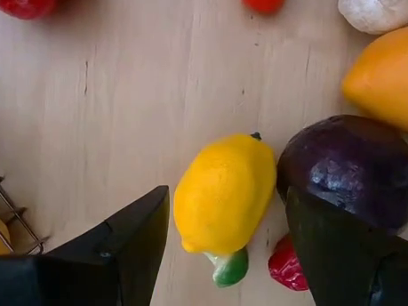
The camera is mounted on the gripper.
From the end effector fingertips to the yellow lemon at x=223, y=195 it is 3 cm.
